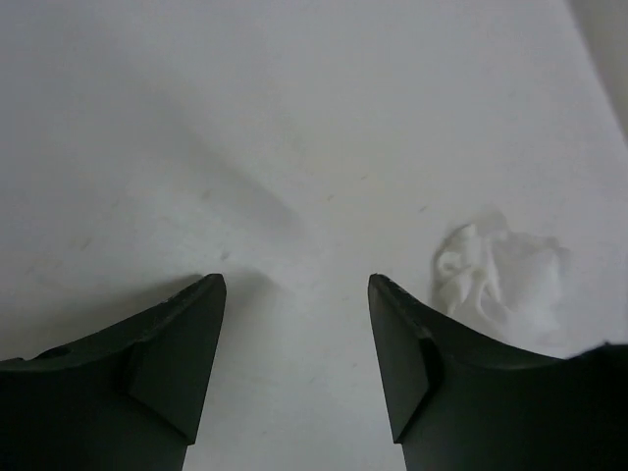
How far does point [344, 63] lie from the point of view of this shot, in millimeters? 207 millimeters.
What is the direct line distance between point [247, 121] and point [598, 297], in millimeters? 498 millimeters.
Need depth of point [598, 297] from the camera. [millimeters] 463 millimeters.
